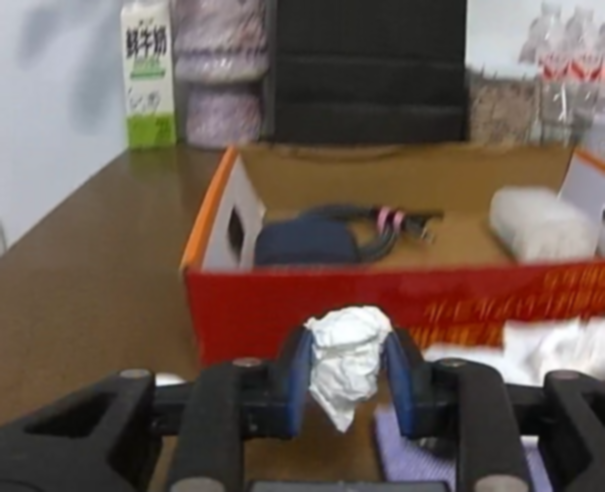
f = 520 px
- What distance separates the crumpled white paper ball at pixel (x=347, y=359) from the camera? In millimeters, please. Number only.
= 134
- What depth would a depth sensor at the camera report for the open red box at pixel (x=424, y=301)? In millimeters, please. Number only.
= 251
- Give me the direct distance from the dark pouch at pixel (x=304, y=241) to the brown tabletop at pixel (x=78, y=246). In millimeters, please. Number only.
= 222
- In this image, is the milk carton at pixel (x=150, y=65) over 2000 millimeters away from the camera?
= no
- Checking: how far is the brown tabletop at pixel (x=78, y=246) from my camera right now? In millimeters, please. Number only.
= 441
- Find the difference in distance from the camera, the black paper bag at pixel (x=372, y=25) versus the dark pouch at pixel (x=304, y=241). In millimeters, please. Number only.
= 276
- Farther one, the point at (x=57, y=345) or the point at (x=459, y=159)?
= point at (x=459, y=159)
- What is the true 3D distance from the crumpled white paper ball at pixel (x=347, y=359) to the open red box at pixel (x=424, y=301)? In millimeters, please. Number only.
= 127
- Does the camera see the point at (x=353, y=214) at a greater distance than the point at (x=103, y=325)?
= yes
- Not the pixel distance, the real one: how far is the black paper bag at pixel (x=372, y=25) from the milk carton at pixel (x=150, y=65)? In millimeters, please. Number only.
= 315
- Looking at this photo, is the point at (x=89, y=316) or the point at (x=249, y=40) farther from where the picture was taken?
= point at (x=249, y=40)
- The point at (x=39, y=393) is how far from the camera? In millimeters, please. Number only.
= 266
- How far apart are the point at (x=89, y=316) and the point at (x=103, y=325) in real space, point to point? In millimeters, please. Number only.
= 17
